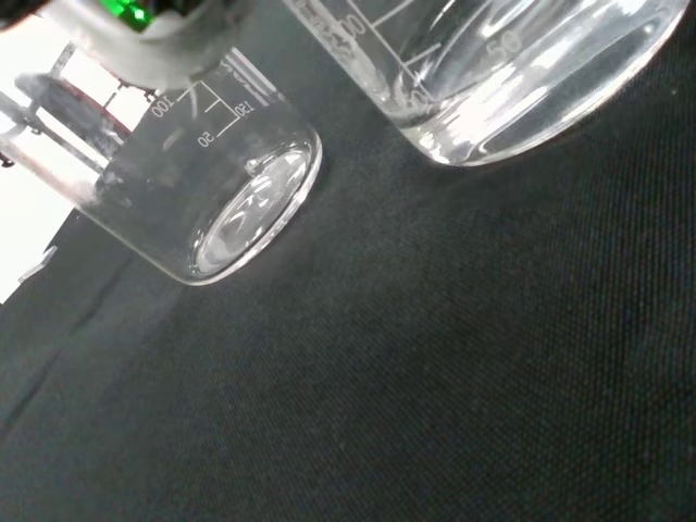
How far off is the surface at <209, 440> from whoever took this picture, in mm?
133 millimeters

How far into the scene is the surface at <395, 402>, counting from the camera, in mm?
100 millimeters

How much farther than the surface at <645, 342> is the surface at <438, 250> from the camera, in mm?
43 millimeters

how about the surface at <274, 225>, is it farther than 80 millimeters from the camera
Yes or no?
Yes

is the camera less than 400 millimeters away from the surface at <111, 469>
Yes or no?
Yes

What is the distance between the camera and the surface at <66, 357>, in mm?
248 millimeters

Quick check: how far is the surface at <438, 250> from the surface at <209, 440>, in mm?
60 millimeters

